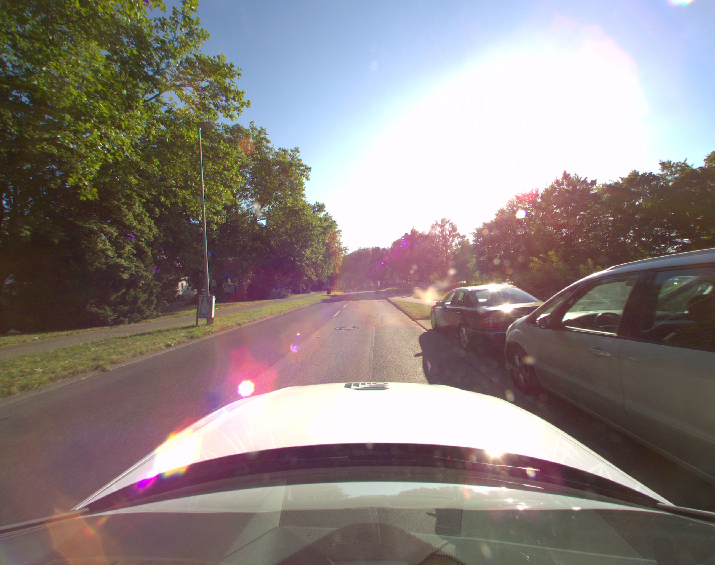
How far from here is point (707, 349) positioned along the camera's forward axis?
5.37 feet

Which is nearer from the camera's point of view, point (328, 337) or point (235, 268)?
point (328, 337)

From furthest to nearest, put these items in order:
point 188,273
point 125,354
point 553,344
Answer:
point 188,273
point 125,354
point 553,344

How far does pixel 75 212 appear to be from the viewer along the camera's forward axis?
1297 centimetres

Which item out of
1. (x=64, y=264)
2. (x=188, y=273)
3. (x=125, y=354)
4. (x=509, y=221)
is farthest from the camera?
(x=509, y=221)

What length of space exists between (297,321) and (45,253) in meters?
12.5

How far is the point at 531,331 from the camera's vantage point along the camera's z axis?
134 inches

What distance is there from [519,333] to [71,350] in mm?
10144

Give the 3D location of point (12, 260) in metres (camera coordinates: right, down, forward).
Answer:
(-16.23, -0.93, 12.40)

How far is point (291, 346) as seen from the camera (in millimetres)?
6949

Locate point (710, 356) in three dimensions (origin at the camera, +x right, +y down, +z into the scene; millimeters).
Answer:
(2103, 451, 1616)

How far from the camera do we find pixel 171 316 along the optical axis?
17.0 meters

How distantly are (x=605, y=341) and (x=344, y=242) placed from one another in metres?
56.2

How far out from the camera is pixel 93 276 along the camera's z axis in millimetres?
12609

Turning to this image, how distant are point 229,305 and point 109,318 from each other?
48.5 ft

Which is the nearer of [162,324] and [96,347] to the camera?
[96,347]

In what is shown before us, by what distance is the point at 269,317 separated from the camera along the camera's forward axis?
14997mm

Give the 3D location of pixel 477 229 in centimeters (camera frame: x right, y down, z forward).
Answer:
(1354, -597, 3137)

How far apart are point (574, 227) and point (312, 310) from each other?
24835 millimetres

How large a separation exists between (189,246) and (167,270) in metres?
3.10

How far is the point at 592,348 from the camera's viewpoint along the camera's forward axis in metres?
2.50

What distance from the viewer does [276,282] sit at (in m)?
39.0

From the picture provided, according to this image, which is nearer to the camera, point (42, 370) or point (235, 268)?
point (42, 370)
